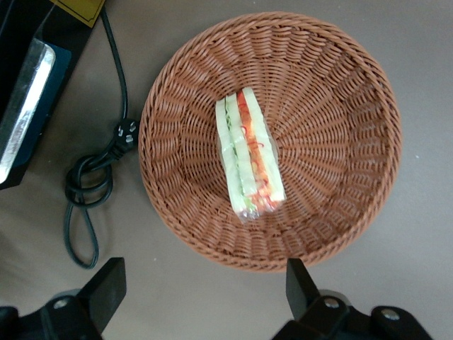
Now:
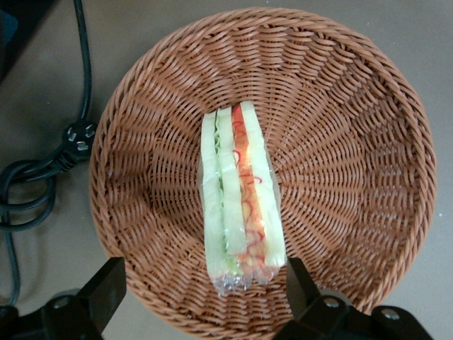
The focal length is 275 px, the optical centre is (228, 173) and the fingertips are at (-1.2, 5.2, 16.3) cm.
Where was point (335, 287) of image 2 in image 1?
[333, 221]
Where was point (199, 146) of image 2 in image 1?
[215, 126]
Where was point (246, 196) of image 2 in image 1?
[253, 157]
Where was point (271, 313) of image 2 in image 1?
[285, 246]
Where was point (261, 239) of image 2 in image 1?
[266, 184]
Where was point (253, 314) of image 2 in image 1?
[272, 248]
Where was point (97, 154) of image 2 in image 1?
[143, 142]
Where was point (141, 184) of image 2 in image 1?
[176, 161]
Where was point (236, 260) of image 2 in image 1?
[250, 199]
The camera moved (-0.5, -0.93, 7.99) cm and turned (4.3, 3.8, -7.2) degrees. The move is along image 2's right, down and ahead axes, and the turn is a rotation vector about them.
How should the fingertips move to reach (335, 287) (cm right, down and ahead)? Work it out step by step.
In image 1: (333, 221)
Lens distortion: small
Corrected for the turn = (333, 221) rotated by (-4.3, -3.8, 7.2) degrees = (306, 253)
Parallax in y = 253 − 287 = -34 px
Pixels from centre = 253 − 173 = 80 px
Depth = (focal length × move down − pixels from centre × move ahead) ÷ parallax = (275 × (-0.93) − 80 × 7.99) ÷ (-34) = (-255.75 − 639.2) ÷ (-34) = -894.95 ÷ (-34) = 26.3 cm
Right of the camera = (x − centre x) × depth ÷ focal length = (335 − 228) × 26.3 ÷ 275 = 10.2 cm
Down from the camera = (y − centre y) × depth ÷ focal length = (287 − 173) × 26.3 ÷ 275 = 10.9 cm
From the fingertips = (right, down, depth) − fingertips = (10.2, 10.9, 26.3) − (-1.2, 5.2, 16.3) = (11.4, 5.7, 10.0) cm
If I closed now, would that point be between the fingertips? no
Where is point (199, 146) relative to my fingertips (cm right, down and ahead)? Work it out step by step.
In image 1: (215, 126)
Lens distortion: small
Corrected for the turn = (215, 126) rotated by (-4.3, -3.8, 7.2) degrees = (202, 144)
Parallax in x = 202 − 199 = 3 px, too small to triangulate
Depth by eye ≈ 26.4 cm
Right of the camera = (x − centre x) × depth ÷ focal length = (199 − 228) × 26.4 ÷ 275 = -2.8 cm
Down from the camera = (y − centre y) × depth ÷ focal length = (146 − 173) × 26.4 ÷ 275 = -2.6 cm
From the fingertips = (right, down, depth) − fingertips = (-2.8, -2.6, 26.4) − (-1.2, 5.2, 16.3) = (-1.6, -7.8, 10.1) cm
If I closed now, would that point be between the fingertips? no
